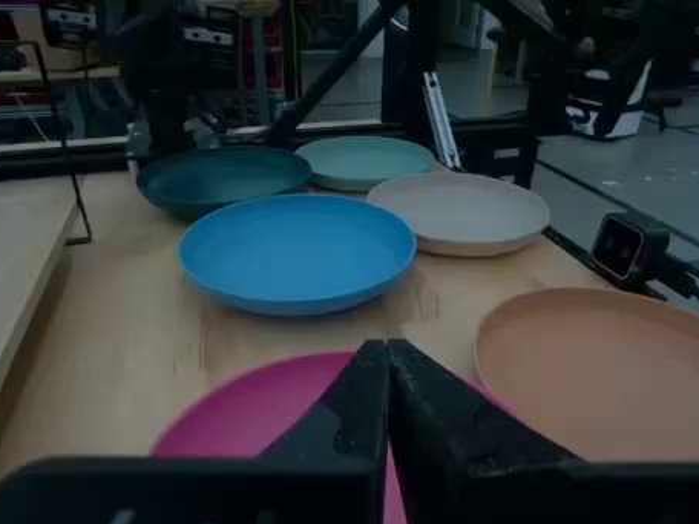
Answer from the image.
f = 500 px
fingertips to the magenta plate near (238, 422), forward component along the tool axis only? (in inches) Close to 5.1 in.
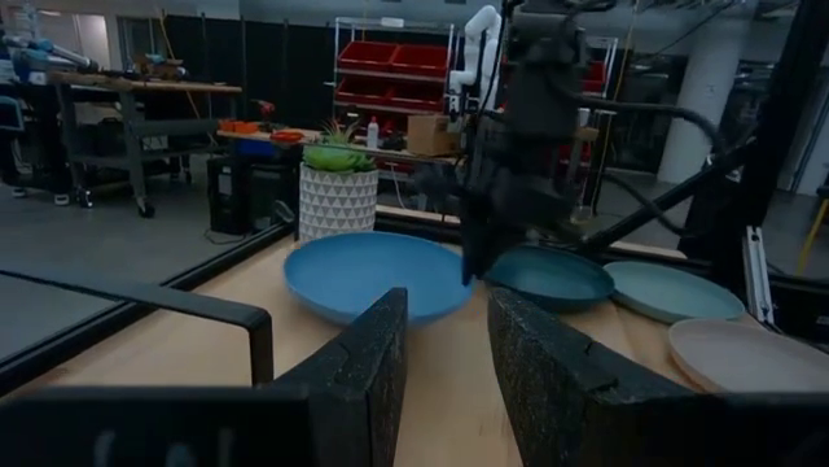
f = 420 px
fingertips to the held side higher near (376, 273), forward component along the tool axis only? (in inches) Close to 14.3 in.
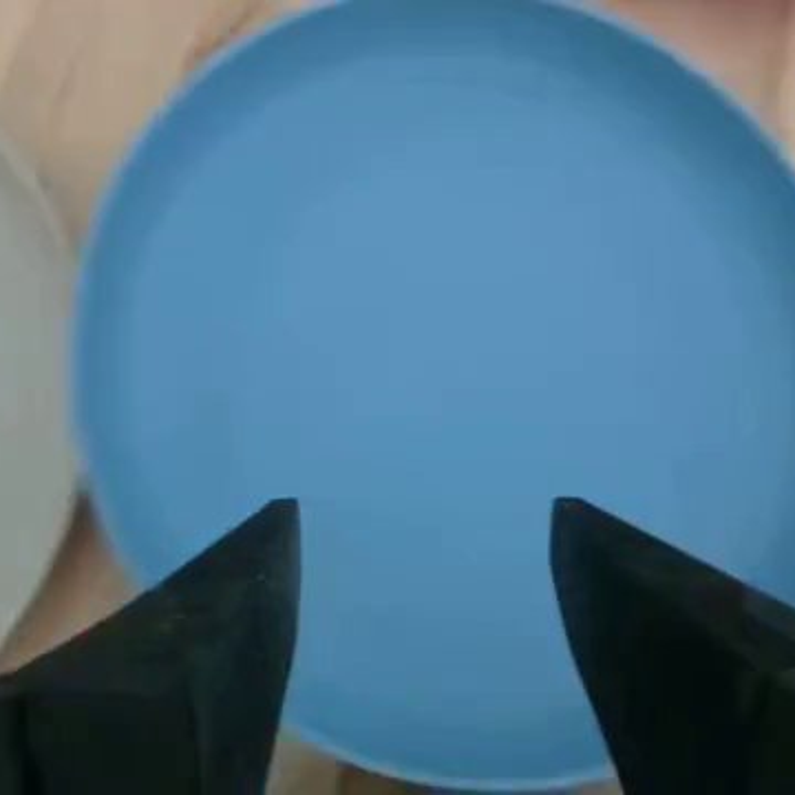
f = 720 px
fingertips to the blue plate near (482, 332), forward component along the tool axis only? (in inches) Close to 4.0 in.
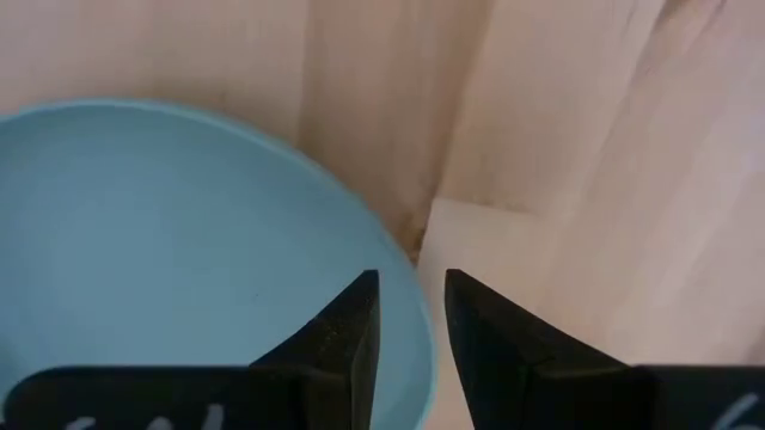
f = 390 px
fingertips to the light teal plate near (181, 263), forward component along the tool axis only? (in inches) Close to 1.0 in.
